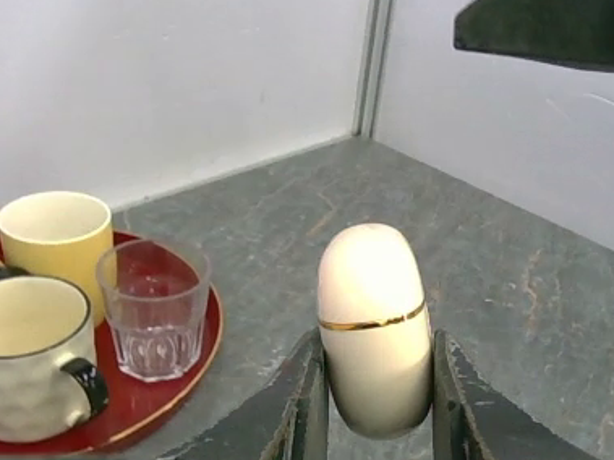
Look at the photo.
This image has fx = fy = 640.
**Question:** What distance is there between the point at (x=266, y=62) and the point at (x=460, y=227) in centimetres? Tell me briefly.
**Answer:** That's roughly 33.7 centimetres.

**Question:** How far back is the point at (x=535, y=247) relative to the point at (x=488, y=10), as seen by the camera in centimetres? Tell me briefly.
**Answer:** The point at (x=535, y=247) is farther by 54.1 centimetres.

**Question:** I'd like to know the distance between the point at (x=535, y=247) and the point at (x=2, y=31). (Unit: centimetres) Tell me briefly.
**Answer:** Roughly 61.1 centimetres.

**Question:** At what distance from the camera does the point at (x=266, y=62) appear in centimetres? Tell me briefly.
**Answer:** Estimated at 86.6 centimetres.

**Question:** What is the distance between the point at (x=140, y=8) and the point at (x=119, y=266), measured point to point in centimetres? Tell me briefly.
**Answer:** ~31.6 centimetres

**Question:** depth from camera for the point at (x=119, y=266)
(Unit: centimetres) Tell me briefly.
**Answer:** Approximately 53.3 centimetres.

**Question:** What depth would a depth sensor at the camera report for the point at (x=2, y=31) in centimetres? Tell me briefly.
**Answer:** That's 62.4 centimetres.

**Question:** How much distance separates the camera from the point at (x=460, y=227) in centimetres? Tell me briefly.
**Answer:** Somewhere near 79.3 centimetres.

